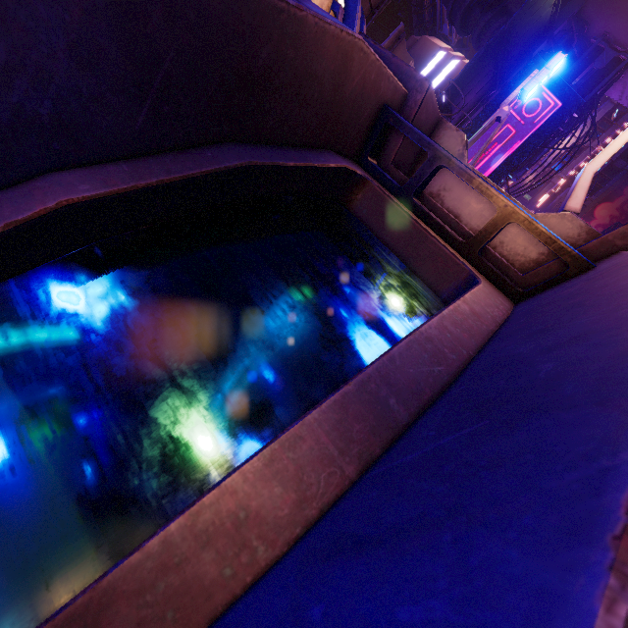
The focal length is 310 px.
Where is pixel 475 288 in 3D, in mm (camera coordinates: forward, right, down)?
(1541, 792, -123)

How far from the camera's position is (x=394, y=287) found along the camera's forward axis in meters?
1.61

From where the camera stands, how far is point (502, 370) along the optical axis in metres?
0.89

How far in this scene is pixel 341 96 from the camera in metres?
1.78

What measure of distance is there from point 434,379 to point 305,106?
1501 mm

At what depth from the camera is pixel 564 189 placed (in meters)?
39.4

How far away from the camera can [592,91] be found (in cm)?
1989

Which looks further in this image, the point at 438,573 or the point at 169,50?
the point at 169,50

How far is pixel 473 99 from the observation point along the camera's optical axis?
20734mm

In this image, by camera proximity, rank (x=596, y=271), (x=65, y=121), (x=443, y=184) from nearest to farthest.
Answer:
(x=65, y=121)
(x=596, y=271)
(x=443, y=184)

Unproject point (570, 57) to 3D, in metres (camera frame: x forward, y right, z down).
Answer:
(21.22, 17.34, -17.34)

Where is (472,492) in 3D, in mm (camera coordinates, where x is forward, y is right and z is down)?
(528, 266, 299)

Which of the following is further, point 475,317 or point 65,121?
point 475,317

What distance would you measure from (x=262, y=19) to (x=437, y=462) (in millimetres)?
1690

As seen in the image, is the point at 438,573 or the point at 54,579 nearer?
the point at 438,573

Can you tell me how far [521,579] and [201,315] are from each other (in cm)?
107

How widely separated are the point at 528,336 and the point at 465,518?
0.79 meters

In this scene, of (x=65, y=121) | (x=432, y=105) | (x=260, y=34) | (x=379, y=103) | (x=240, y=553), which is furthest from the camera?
(x=432, y=105)

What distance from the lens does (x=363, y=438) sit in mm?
859

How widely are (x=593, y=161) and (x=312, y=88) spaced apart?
17.1ft

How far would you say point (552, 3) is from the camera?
60.3 feet

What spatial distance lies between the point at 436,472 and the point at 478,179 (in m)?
1.81

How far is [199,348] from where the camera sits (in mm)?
1085
